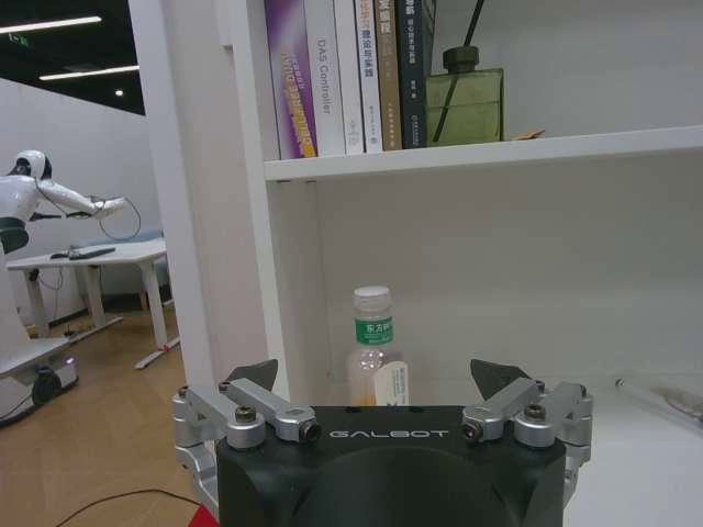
The photo places the spot at pixel column 424, row 52 at a depth of forty-five centimetres.
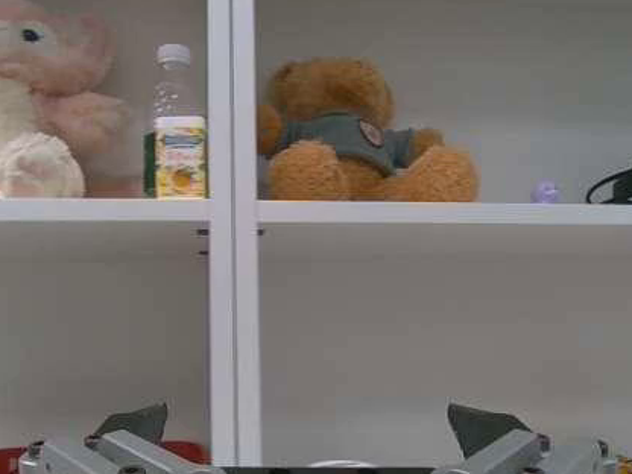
The photo places the spot at pixel column 328, row 304 at a depth of seventy-two centimetres.
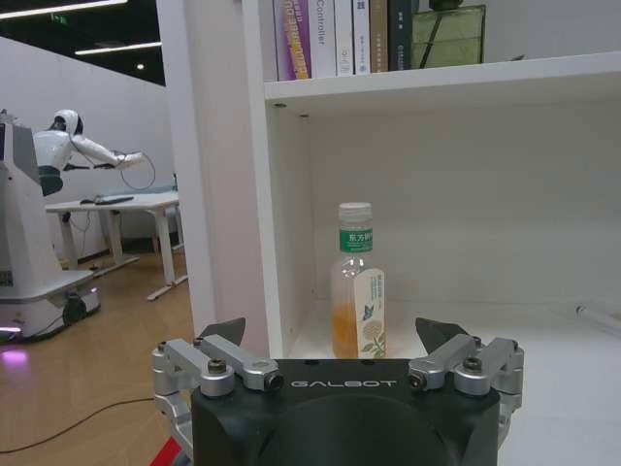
The photo places the spot at pixel column 65, row 21 at a depth of five hundred ninety-seven centimetres.
